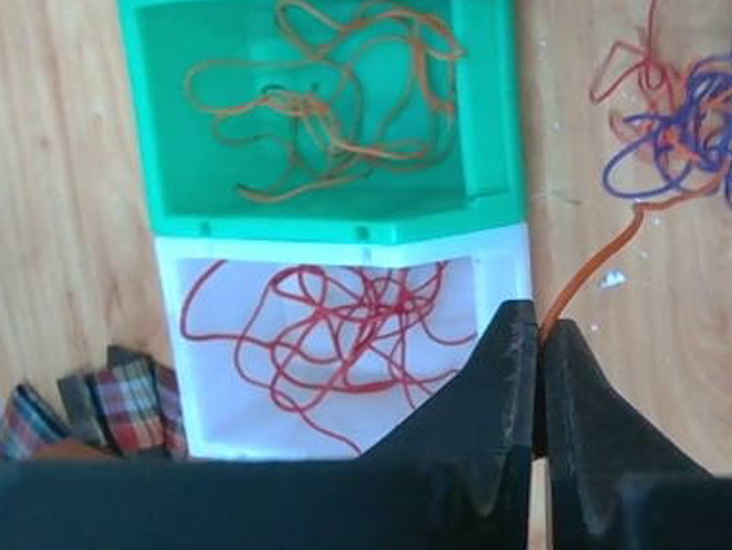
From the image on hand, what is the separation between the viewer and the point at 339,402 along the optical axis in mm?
476

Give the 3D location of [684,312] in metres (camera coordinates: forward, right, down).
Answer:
(0.385, 0.154, 0.019)

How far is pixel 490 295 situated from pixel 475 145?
72 millimetres

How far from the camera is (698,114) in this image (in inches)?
14.00

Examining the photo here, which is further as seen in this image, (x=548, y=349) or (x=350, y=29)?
(x=350, y=29)

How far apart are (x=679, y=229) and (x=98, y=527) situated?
376 mm

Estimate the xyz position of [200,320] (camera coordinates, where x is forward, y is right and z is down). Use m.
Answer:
(0.453, -0.081, 0.022)

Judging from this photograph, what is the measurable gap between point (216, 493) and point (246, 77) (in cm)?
45.4

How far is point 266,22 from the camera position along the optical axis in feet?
1.521

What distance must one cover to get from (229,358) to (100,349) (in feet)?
0.593

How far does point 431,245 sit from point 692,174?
126 millimetres

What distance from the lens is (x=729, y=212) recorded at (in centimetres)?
36.0

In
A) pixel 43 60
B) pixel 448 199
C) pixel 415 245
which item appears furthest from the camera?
pixel 43 60

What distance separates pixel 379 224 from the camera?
14.54 inches

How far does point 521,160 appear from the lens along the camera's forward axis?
38.2 centimetres

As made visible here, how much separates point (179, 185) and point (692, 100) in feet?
0.832

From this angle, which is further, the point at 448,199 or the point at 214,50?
the point at 214,50

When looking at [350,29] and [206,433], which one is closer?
[350,29]

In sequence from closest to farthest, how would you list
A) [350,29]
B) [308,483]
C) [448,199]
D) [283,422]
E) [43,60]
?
[308,483] < [448,199] < [350,29] < [283,422] < [43,60]

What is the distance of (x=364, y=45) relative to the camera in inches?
17.14

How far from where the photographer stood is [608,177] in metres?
0.387

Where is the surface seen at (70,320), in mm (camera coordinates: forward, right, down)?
(621, -196, 29)

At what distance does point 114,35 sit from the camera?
531 millimetres
